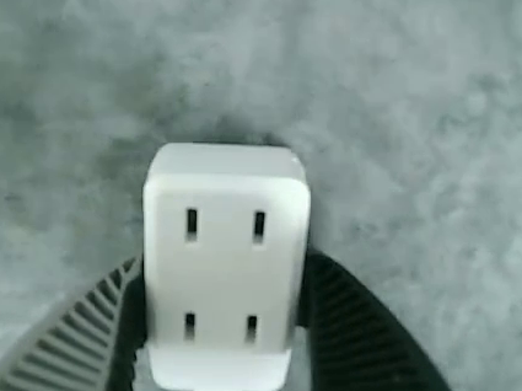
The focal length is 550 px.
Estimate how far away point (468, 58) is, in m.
0.109
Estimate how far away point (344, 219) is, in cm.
12.2
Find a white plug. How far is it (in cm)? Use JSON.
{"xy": [227, 208], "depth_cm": 9.9}
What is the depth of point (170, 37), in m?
0.111
